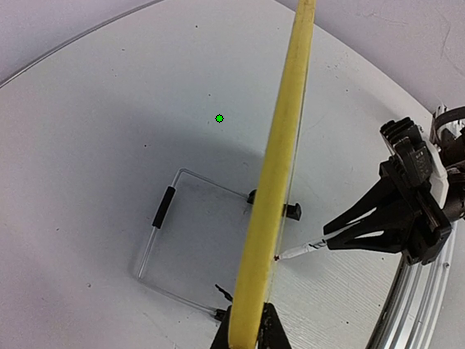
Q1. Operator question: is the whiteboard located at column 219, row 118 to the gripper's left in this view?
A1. Yep.

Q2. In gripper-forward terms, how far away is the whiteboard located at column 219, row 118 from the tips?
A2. 355mm.

